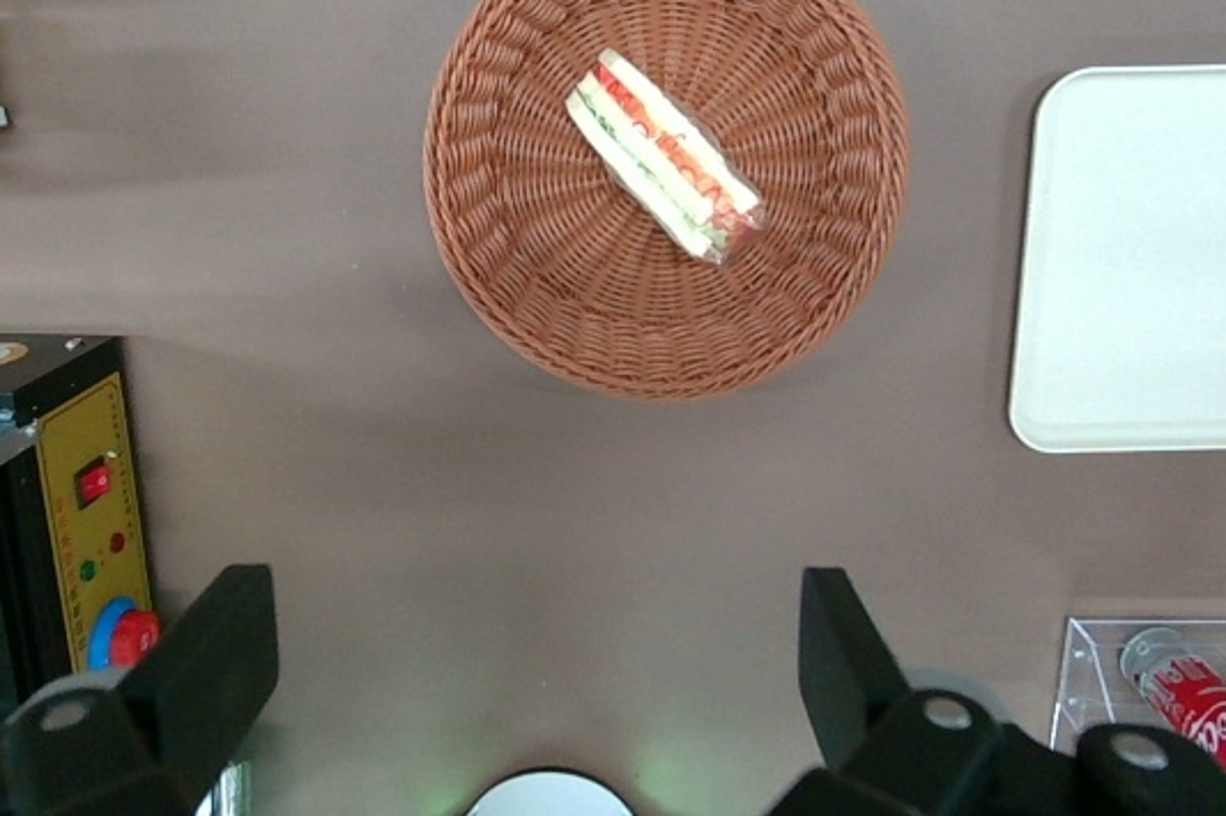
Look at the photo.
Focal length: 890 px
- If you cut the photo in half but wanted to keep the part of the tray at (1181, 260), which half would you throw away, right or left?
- left
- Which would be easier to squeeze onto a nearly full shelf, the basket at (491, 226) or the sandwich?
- the sandwich
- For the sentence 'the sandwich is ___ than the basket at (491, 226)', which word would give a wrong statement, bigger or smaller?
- bigger
